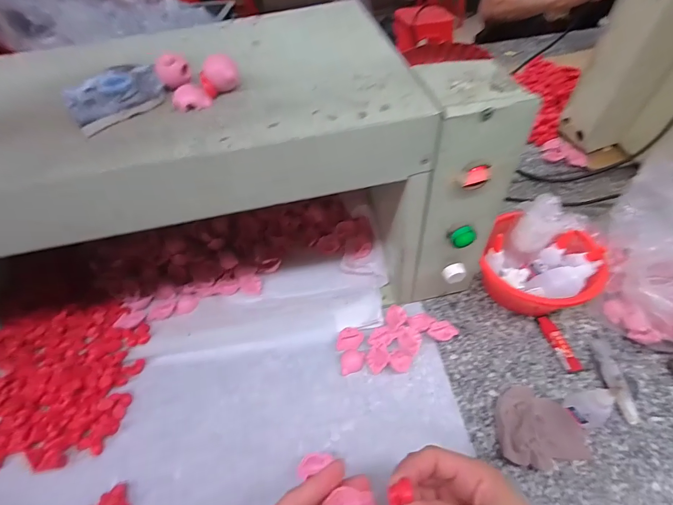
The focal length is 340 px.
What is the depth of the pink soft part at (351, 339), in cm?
44.7
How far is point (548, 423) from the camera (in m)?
0.352
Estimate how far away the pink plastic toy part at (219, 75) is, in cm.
29.4
